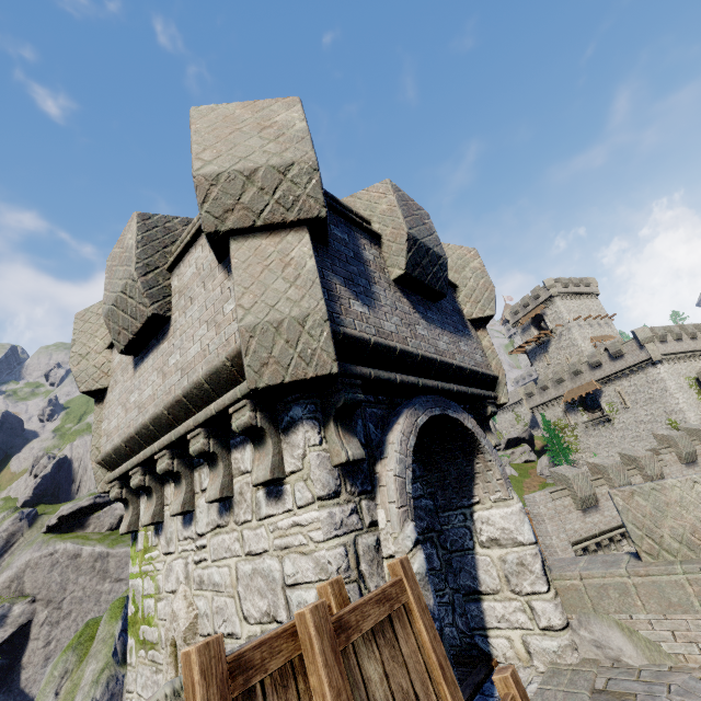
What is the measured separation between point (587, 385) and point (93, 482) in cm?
9162

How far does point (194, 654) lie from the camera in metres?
1.62

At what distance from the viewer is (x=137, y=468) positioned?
530cm

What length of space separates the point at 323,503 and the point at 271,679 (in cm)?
153

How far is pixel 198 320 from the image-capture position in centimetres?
440

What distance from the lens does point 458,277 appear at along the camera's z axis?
7.80m

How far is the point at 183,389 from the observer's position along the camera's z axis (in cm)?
423

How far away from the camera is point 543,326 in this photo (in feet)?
214

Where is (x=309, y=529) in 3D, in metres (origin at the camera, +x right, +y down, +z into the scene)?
(-0.38, 1.67, 3.26)

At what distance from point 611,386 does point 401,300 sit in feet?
170

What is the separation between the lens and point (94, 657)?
53.4 ft

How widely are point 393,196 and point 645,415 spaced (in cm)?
5073

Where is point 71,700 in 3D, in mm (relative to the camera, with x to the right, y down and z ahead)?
(-11799, 14813, 14836)

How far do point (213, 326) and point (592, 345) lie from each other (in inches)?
2513

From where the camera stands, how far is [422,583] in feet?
11.0

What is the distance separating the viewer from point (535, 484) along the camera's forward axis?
173 feet

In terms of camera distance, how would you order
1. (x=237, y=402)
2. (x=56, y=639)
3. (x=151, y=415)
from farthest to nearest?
(x=56, y=639) → (x=151, y=415) → (x=237, y=402)

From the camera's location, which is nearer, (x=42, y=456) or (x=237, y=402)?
(x=237, y=402)

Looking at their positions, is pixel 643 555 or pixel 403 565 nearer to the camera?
pixel 403 565

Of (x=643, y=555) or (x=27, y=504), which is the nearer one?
(x=643, y=555)

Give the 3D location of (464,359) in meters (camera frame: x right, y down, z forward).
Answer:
(2.05, 0.17, 6.27)

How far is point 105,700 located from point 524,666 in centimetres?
1877

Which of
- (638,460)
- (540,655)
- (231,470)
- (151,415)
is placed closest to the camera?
(231,470)
